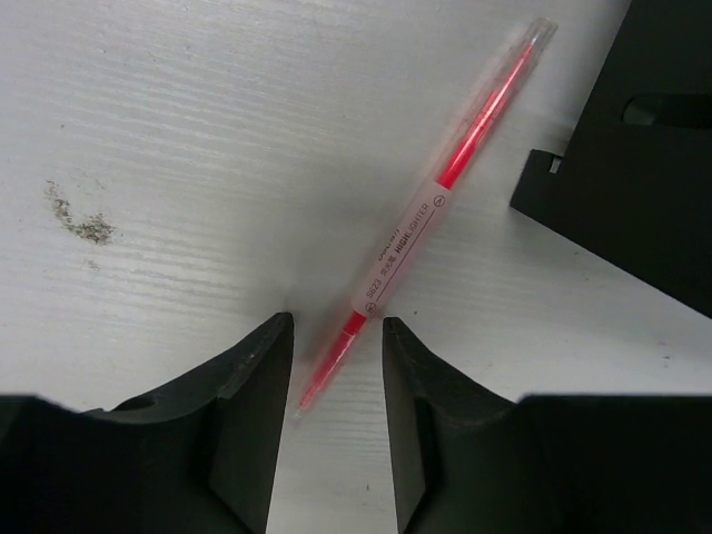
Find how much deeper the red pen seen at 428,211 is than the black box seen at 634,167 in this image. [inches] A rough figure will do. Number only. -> 2
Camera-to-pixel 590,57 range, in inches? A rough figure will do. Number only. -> 5
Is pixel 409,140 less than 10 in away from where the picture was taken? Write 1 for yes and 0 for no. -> 1
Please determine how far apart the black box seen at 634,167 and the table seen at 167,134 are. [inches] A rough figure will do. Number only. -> 5
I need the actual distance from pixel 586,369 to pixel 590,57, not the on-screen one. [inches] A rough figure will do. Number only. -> 4
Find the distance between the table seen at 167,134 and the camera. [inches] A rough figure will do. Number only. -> 5
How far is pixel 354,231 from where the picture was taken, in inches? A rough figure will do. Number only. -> 6
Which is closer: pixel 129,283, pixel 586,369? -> pixel 129,283
